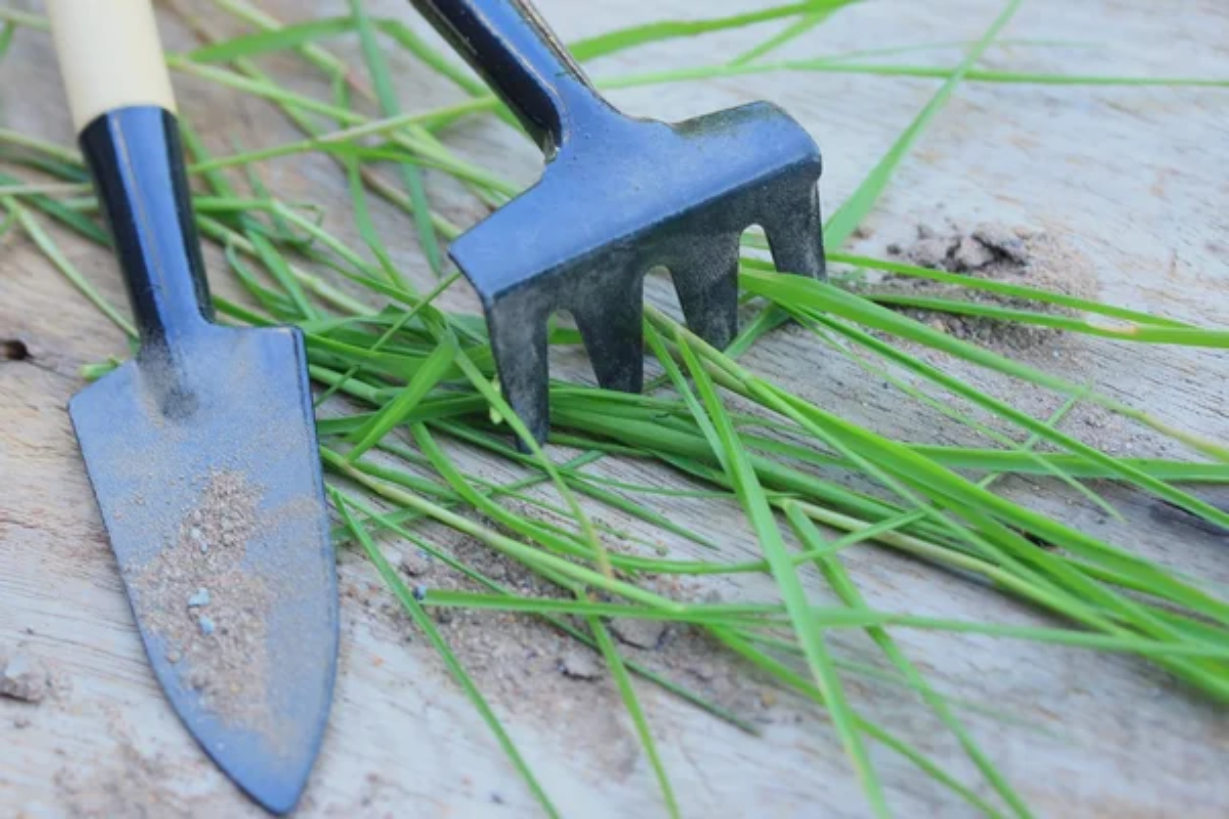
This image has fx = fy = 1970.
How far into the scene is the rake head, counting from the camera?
33.7 centimetres
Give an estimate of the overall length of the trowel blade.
8.0 centimetres
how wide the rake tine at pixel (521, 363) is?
0.8 centimetres
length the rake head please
6.5 centimetres
